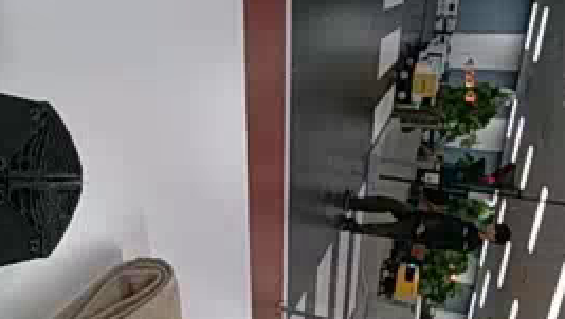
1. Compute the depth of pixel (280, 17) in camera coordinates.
2.94 m.
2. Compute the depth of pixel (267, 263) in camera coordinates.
3.33 m.
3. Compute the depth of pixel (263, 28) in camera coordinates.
2.71 m.
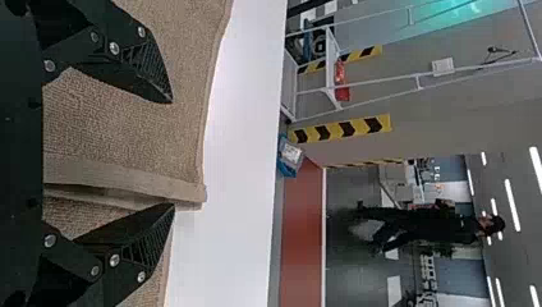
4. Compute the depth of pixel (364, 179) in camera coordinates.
4.97 m.
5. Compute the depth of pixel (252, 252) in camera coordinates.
0.35 m.
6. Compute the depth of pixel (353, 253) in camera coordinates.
3.80 m.
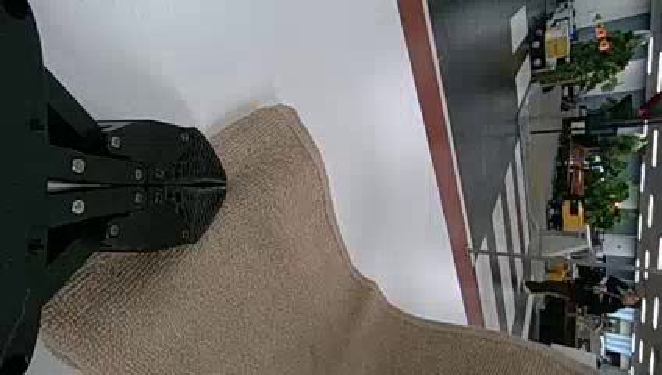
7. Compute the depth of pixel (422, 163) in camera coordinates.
0.41 m.
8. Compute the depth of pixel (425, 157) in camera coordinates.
0.41 m.
